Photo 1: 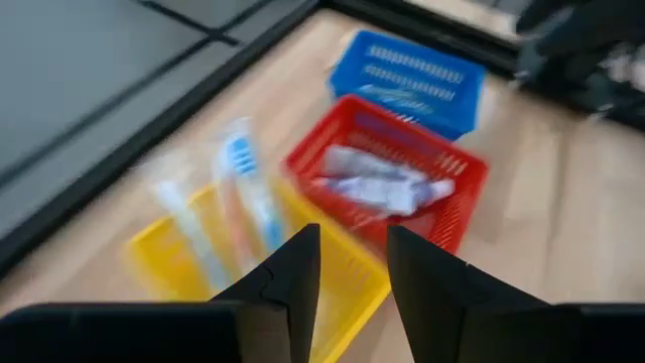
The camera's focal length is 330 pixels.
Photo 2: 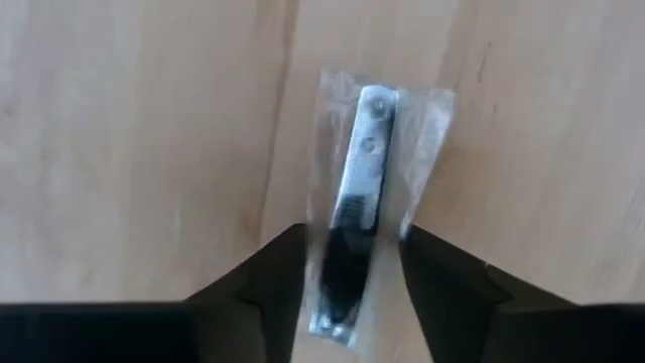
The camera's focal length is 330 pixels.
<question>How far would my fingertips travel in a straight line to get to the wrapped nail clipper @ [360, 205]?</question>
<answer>About 1.7 cm</answer>
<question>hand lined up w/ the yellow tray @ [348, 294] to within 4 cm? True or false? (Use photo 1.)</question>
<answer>False</answer>
